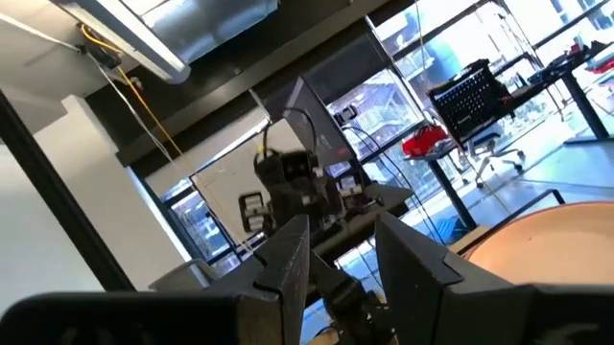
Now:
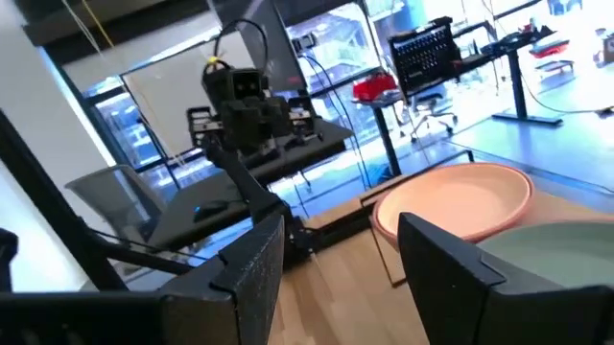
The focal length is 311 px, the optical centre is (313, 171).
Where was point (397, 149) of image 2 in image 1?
[464, 198]
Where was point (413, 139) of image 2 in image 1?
[480, 184]
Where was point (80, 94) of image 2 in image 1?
[158, 199]
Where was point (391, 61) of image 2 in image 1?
[436, 113]
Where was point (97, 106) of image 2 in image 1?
[172, 208]
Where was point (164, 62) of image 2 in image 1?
[225, 158]
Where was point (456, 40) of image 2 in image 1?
[498, 78]
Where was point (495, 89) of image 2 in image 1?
[558, 115]
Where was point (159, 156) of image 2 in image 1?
[228, 245]
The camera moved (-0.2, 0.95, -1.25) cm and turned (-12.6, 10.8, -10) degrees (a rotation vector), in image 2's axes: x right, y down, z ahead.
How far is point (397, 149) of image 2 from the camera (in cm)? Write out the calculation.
Match in image 1: (464, 198)
Lens distortion: small
With the camera's turn undone = (464, 198) rotated by (12.6, -10.8, 10) degrees = (396, 149)
Disparity in x = 396 − 397 = -1 px, too small to triangulate
Estimated depth ≈ 344.0 cm
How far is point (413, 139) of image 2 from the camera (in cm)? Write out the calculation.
Match in image 1: (480, 184)
Lens distortion: small
With the camera's turn undone = (480, 184) rotated by (12.6, -10.8, 10) degrees = (413, 139)
Disparity in x = 413 − 413 = 0 px, too small to triangulate
Estimated depth ≈ 353.3 cm
